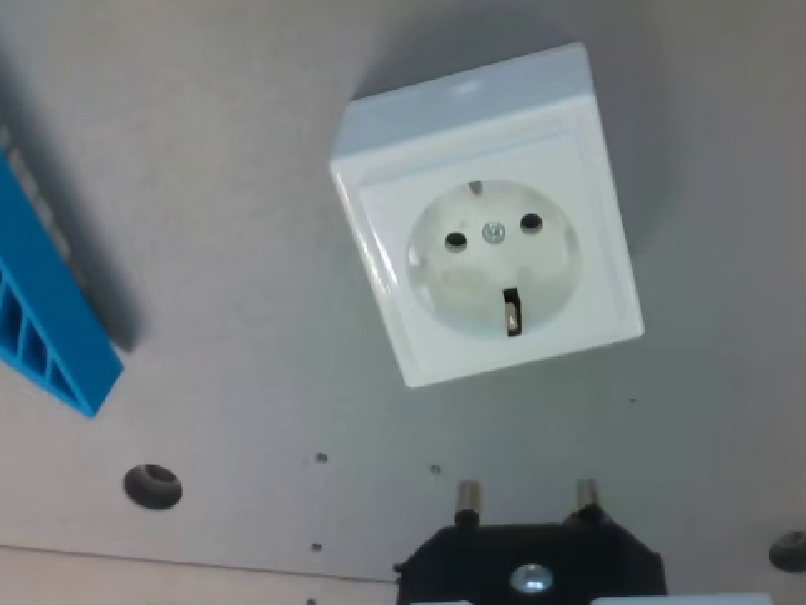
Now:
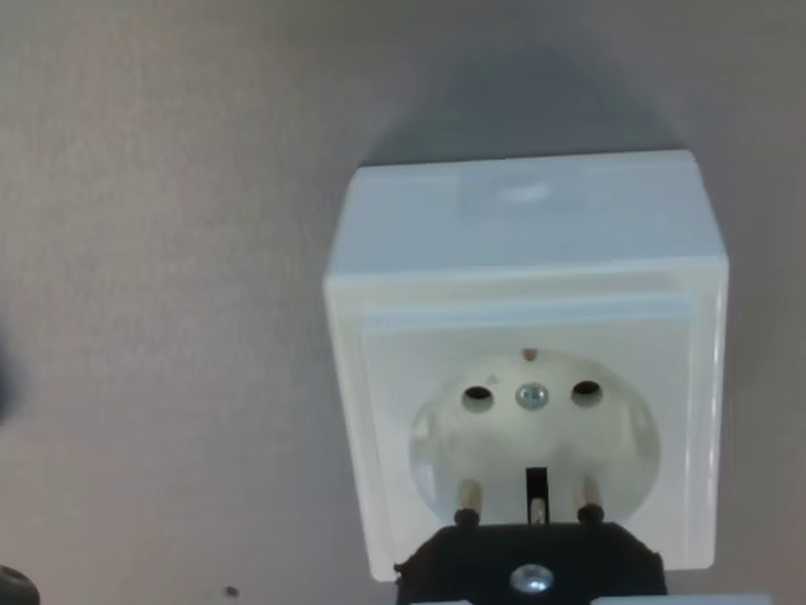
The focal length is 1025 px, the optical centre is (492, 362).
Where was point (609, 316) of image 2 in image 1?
[521, 148]
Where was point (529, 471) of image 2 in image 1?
[504, 292]
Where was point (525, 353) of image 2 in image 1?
[472, 185]
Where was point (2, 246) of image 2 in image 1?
[115, 209]
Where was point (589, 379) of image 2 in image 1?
[530, 212]
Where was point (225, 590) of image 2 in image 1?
[317, 457]
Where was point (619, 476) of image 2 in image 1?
[561, 275]
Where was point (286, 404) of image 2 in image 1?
[333, 296]
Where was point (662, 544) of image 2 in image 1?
[599, 315]
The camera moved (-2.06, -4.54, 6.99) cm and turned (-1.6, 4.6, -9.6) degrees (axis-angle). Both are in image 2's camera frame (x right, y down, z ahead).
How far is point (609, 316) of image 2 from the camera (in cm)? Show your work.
Same point in image 1: (521, 148)
Lens distortion: small
With the camera's turn undone = (521, 148) rotated by (1.6, -4.6, 9.6) degrees = (477, 119)
Parallax in y = 119 - 316 = -197 px
Pixels from centre = 119 - 362 = -243 px
Depth = (focal length * move down - pixels from centre * move ahead) / parallax = (1025 * (-4.54) - (-243) * 6.99) / (-197) = (-4653.5 - (-1698.57)) / (-197) = -2954.93 / (-197) = 15.0 cm
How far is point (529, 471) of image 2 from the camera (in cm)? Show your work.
Same point in image 1: (504, 292)
Lens distortion: small
With the camera's turn undone = (504, 292) rotated by (1.6, -4.6, 9.6) degrees = (436, 259)
Parallax in y = 259 - 471 = -212 px
Pixels from centre = 259 - 362 = -103 px
Depth = (focal length * move down - pixels from centre * move ahead) / parallax = (1025 * (-4.54) - (-103) * 6.99) / (-212) = (-4653.5 - (-719.97)) / (-212) = -3933.53 / (-212) = 18.6 cm
